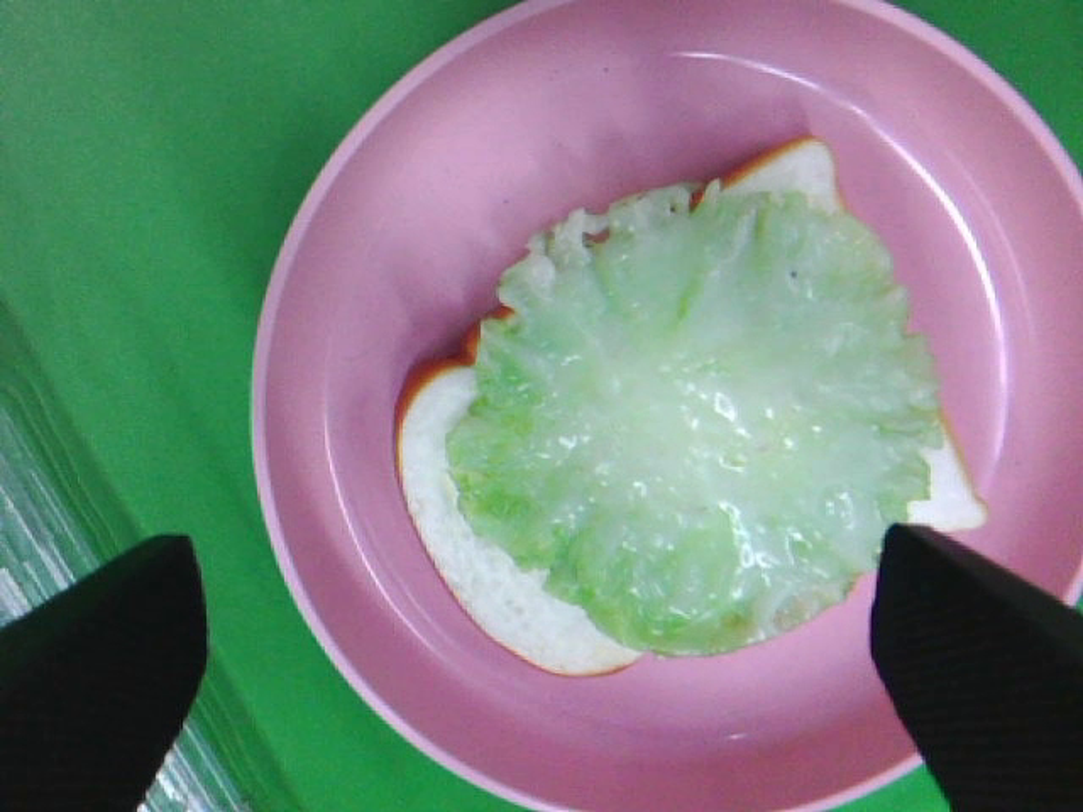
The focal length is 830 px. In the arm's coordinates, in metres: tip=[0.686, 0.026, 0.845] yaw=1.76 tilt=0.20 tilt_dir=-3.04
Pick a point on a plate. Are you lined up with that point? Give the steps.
Plate: at (566, 105)
Going straight down, the gripper lands at: (525, 441)
Gap right in the image: about 0.008 m
Gap up in the image: about 0.081 m
Image right, in the arm's axes = (cos(yaw), sin(yaw)) = (cos(1.76), sin(1.76)) = (-0.188, 0.982)
Image up, in the arm's axes = (-sin(yaw), cos(yaw)) = (-0.982, -0.188)
Move = gap right * image right + gap up * image up = 0.008 * (-0.188, 0.982) + 0.081 * (-0.982, -0.188) = (-0.081, -0.007) m
Goal = tip + move = (0.686, 0.026) + (-0.081, -0.007) = (0.605, 0.019) m
Distance to move = sqrt((-0.081)^2 + (-0.007)^2) = 0.081 m
Lined up (within 0.02 m)? 0.081 >= 0.02, so no
